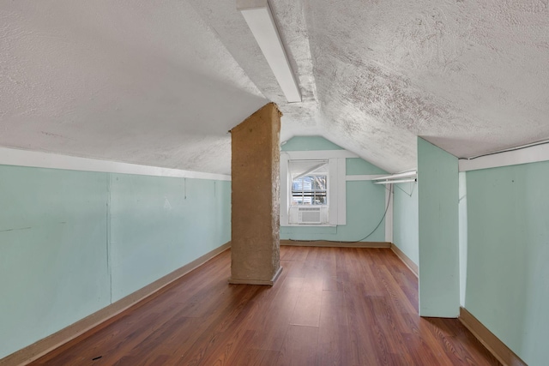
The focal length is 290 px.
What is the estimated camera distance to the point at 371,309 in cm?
263

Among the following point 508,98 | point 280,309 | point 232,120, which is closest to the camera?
point 508,98

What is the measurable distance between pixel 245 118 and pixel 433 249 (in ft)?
7.61

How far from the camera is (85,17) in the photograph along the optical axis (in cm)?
131

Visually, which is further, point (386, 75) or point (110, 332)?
point (110, 332)

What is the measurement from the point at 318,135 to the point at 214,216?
93.8 inches

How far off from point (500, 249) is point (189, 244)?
325cm

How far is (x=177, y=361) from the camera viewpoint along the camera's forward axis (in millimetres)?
1860

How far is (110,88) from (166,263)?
2.17 m

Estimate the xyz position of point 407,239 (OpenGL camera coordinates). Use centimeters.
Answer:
(189, -81, -419)

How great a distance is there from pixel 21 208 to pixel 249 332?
5.66 feet

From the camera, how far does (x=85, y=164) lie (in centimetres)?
226

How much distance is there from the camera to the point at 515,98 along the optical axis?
4.31 ft

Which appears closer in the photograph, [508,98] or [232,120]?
[508,98]

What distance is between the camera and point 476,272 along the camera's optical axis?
2.19 metres

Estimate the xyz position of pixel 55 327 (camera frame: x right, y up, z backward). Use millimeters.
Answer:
(-1483, -981, -1989)

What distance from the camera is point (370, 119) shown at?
2840 mm

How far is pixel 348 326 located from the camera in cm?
232

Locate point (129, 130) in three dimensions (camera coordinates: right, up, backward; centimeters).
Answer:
(-111, 40, -227)

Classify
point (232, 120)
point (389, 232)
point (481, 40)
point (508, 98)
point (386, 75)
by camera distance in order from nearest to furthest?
point (481, 40) < point (508, 98) < point (386, 75) < point (232, 120) < point (389, 232)

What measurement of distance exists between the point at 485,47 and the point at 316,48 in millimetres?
1131

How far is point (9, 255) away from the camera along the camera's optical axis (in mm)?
1729

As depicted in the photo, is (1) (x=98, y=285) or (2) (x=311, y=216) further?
(2) (x=311, y=216)
